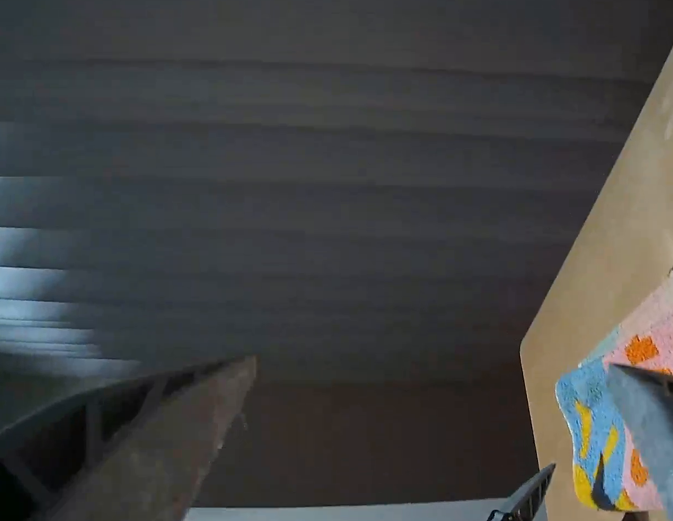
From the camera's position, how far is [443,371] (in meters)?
2.121

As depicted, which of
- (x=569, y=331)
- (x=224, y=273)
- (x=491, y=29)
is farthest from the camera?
(x=224, y=273)

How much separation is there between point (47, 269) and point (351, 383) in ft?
3.953

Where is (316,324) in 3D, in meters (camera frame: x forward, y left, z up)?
(1.853, 0.073, -0.219)

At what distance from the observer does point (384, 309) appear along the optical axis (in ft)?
5.719

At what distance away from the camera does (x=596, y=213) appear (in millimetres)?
495

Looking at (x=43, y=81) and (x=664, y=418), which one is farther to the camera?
(x=43, y=81)

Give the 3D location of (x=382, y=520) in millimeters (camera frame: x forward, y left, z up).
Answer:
(1526, -118, -745)

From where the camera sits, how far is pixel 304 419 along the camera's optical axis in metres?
2.260

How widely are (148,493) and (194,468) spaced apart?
12 millimetres

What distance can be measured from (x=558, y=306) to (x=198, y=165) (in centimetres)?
92.4

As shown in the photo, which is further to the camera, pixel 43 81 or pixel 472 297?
pixel 472 297

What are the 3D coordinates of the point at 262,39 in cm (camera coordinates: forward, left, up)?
(97.8, 14.5, 40.6)

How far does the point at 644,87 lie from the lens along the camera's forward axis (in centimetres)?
96.1

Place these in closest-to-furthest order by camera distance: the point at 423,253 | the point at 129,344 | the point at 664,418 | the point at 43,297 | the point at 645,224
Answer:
the point at 664,418
the point at 645,224
the point at 423,253
the point at 43,297
the point at 129,344

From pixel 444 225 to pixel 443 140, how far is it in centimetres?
29.5

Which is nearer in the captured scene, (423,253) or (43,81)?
(43,81)

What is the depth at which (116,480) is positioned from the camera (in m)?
0.077

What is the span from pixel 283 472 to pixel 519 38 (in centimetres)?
186.9

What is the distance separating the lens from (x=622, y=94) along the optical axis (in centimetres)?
98.4

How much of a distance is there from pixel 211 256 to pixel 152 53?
66.5 cm

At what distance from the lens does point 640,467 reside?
1.183ft

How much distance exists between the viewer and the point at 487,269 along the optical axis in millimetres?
1526
